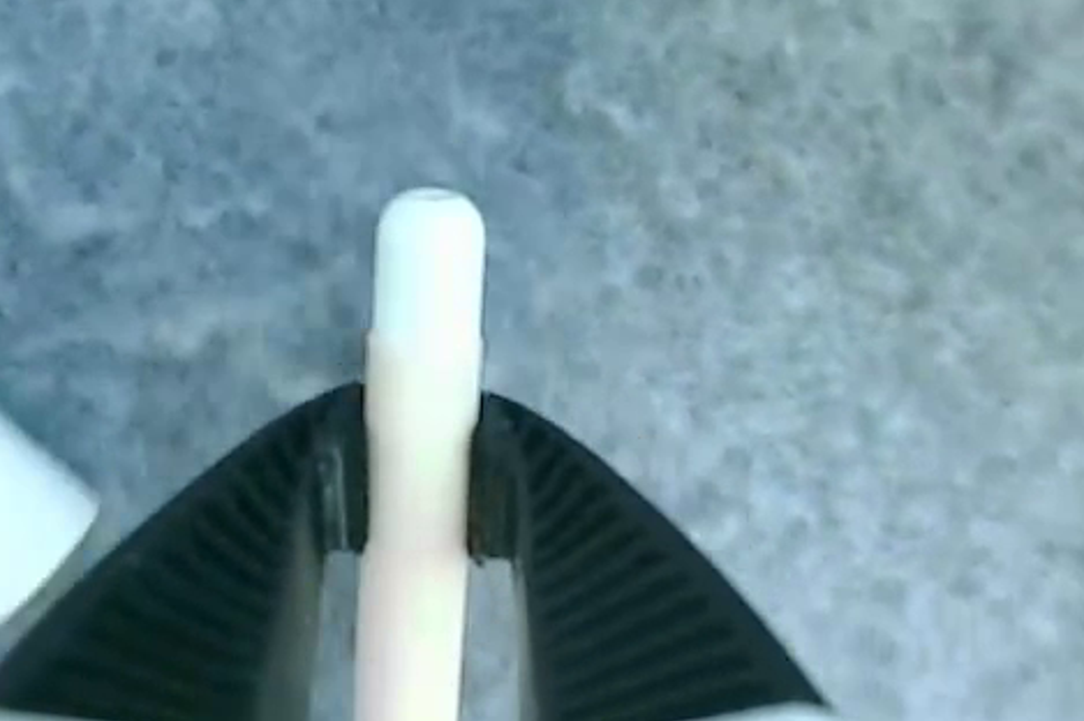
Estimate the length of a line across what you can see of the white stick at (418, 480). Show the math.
Actual size ≈ 1.2 cm
Edge pixels: (369, 478), (468, 483)
Size in pixels = √((468 - 369)² + (483 - 478)²) = 99 px
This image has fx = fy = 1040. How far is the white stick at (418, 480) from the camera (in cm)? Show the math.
Depth = focal length × actual size / size in pixels = 1040 × 1.2 / 99 = 12.6 cm
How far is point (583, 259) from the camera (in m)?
0.14
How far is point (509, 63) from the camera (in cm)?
13.0
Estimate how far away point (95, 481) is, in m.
0.14
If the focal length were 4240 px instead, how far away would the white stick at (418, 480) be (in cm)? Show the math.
Depth = focal length × actual size / size in pixels = 4240 × 1.2 / 99 = 51.4 cm
